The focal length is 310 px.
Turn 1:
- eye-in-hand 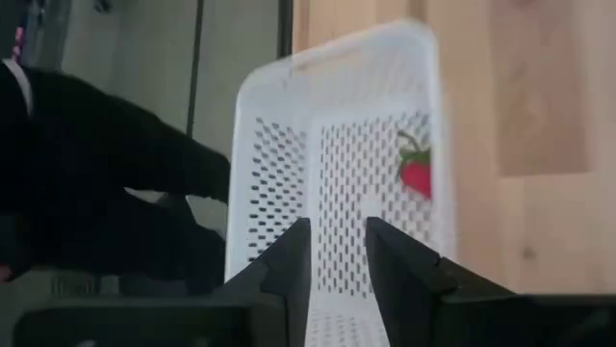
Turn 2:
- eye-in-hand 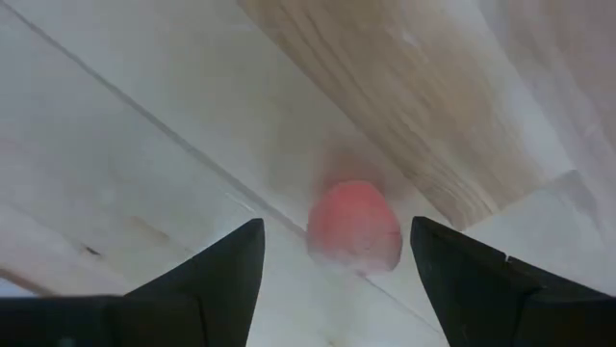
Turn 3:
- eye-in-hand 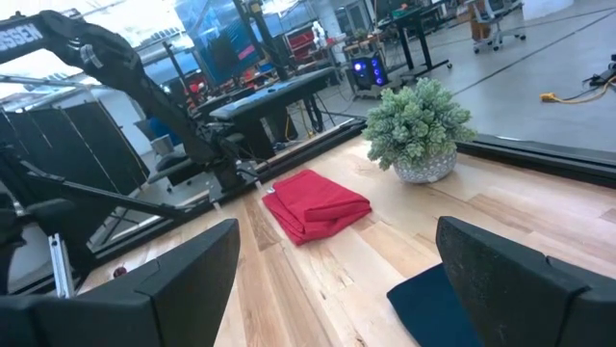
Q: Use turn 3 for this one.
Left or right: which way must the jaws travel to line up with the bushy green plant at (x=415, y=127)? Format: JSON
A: {"value": "right"}
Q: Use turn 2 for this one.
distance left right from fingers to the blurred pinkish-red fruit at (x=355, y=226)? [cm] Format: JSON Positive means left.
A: {"left_cm": -0.4}
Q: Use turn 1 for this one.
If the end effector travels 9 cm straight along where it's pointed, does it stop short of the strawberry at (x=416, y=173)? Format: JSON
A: {"value": true}
